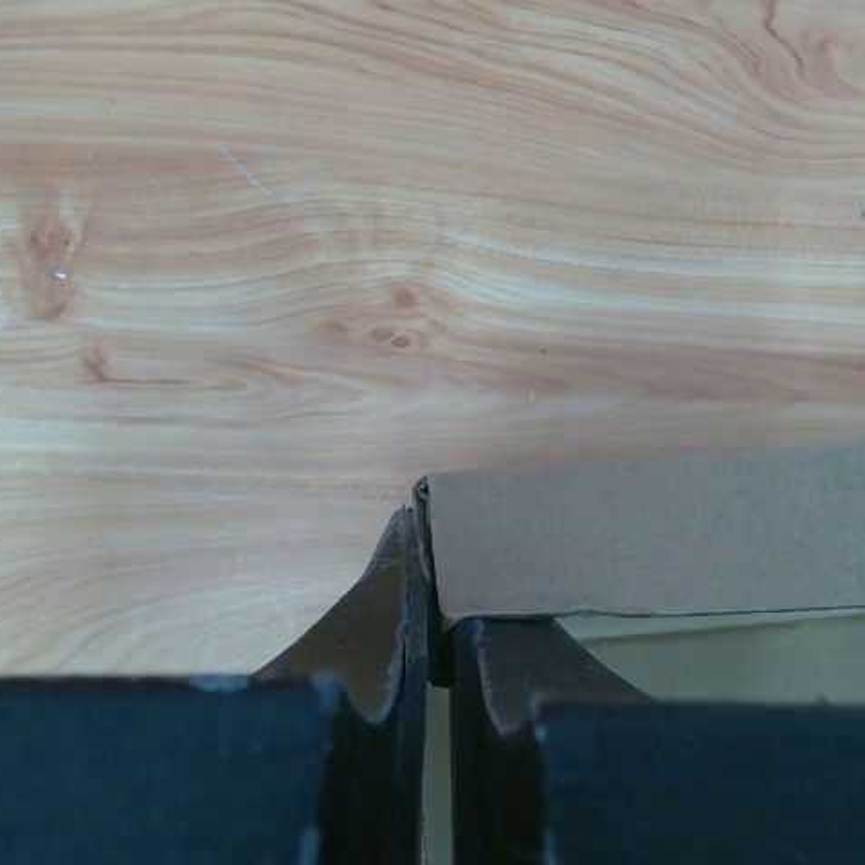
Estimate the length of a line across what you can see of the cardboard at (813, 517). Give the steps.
True span ≈ 2.1 cm
Edge pixels: (809, 449), (820, 607)
Span in the image = sqrt((820 - 809)^2 + (607 - 449)^2) = 158 px
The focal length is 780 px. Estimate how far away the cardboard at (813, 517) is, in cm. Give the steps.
Depth = focal length * true span / span in the image = 780 * 2.1 / 158 = 10.4 cm
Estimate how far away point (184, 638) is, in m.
0.180
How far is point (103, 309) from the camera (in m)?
0.195
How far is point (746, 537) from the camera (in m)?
0.098
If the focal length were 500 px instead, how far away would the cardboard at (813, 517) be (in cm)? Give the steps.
Depth = focal length * true span / span in the image = 500 * 2.1 / 158 = 6.6 cm
